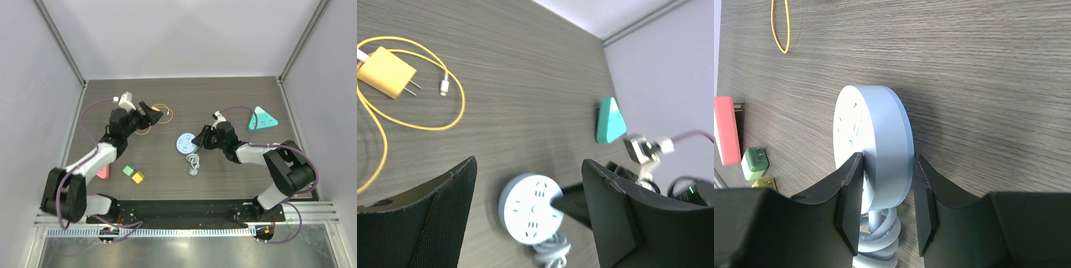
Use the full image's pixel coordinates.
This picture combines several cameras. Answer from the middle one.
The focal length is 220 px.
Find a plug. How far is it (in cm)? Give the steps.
Location: (385, 71)
Opposite edges: (376, 88), (397, 56)
Size in the image = sqrt((397 - 376)**2 + (88 - 56)**2) = 38 px
Physical size ~ 4.4 cm
Distance from the camera = focal length * physical size / size in the image = 220 * 4.4 / 38 = 25.5 cm
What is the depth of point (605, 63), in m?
0.771
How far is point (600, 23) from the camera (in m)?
0.724
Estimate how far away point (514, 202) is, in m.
0.306
